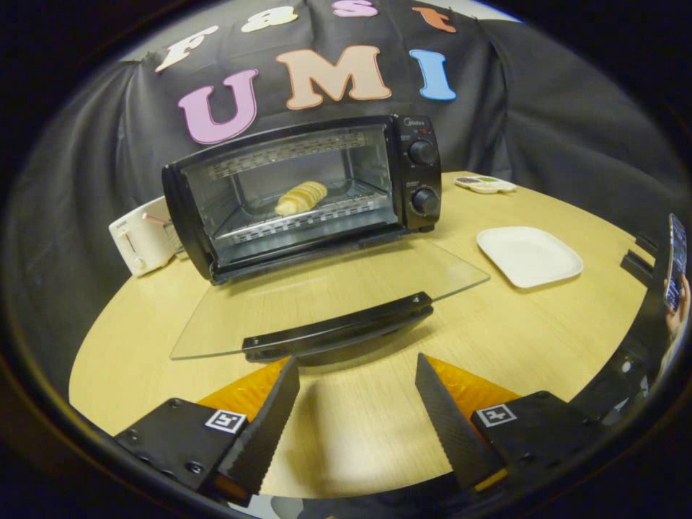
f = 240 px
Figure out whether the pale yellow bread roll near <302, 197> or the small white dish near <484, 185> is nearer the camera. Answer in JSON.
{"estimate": "pale yellow bread roll"}

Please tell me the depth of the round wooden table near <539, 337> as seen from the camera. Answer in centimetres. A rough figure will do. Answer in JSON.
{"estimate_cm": 14}

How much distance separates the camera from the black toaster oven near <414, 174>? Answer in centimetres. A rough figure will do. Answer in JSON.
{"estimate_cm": 27}

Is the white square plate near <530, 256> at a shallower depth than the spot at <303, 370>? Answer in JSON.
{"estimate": false}

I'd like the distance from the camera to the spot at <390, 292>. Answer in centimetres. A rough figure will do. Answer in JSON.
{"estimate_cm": 24}

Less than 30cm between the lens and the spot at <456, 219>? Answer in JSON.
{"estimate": false}

